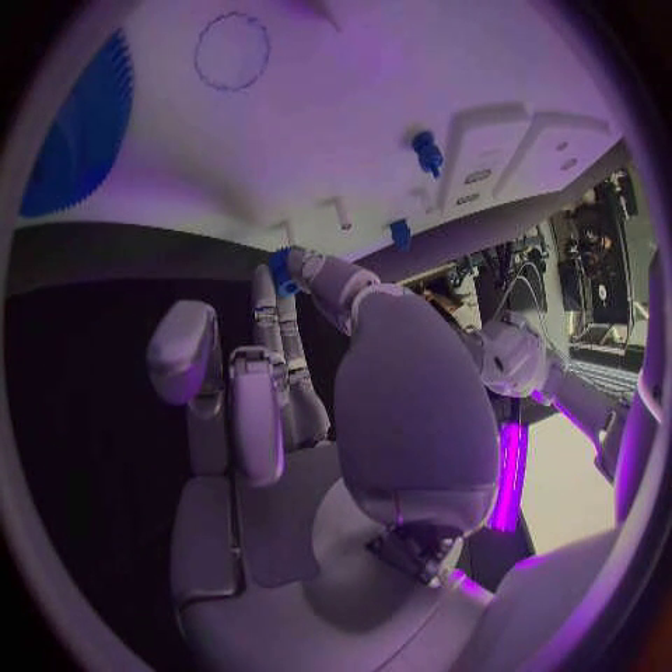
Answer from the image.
Question: Let me know the depth of the surface at (352, 157). Round it.
Answer: 0.09 meters

Question: I'm wondering how far the surface at (273, 237) is from the surface at (324, 123). Round it.
Answer: 0.09 meters

Question: What's the camera's distance to the surface at (324, 123)? Round it.
Answer: 0.07 meters

